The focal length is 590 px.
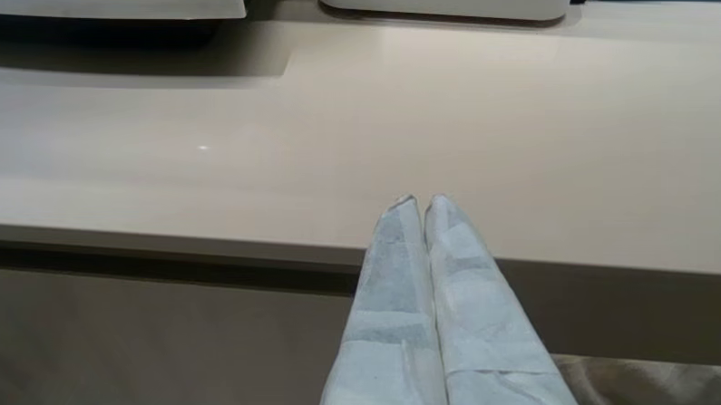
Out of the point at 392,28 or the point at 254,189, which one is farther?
the point at 392,28

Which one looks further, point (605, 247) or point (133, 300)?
point (133, 300)

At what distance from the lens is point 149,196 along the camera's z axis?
0.318 meters

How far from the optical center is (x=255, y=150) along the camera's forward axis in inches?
13.53

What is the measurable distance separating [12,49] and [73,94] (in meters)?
0.081

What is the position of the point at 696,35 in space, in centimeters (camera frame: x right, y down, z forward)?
(24.4, -12.0, 42.9)

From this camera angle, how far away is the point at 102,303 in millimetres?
343

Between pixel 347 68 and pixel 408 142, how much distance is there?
0.085 m

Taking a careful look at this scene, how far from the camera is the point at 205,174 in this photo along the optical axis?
1.084 feet

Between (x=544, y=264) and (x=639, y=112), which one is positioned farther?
(x=639, y=112)

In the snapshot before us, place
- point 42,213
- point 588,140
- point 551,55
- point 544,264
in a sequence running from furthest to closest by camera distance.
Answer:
point 551,55 → point 588,140 → point 42,213 → point 544,264

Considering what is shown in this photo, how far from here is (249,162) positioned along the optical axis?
336 millimetres

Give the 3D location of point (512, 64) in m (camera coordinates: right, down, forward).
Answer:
(0.103, -0.092, 0.402)

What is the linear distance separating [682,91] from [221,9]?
11.63 inches

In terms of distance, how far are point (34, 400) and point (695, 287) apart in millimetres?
484

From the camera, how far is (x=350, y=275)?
1.035 feet

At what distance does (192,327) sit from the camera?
0.353 m

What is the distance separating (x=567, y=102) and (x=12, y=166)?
0.333 m

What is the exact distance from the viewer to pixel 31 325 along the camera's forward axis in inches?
14.70

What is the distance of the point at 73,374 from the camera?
42.2 centimetres

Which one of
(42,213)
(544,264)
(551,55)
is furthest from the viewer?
(551,55)

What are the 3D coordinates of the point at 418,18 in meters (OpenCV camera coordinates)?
(0.043, -0.136, 0.446)

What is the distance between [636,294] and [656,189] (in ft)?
0.203
